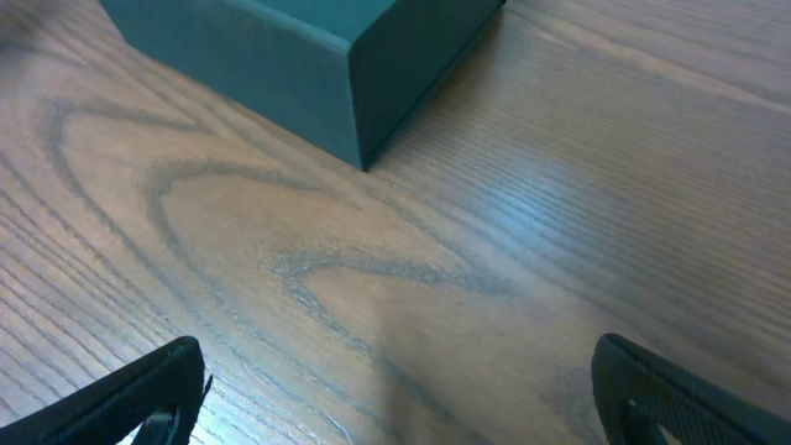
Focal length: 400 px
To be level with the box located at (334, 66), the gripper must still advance 0.103m.
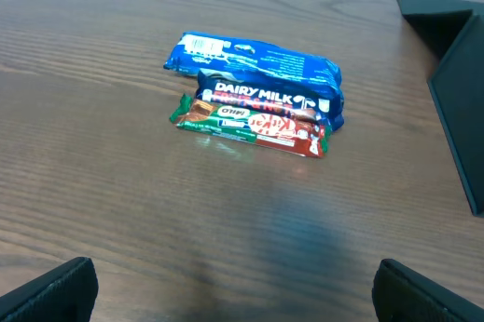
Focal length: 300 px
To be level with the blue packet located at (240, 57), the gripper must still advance 0.235m.
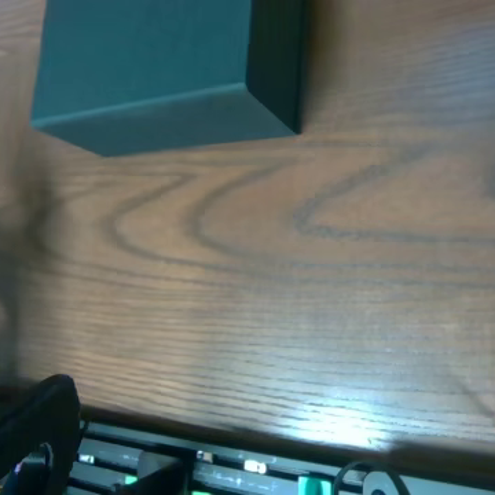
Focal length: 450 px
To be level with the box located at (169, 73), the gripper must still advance 0.240m.
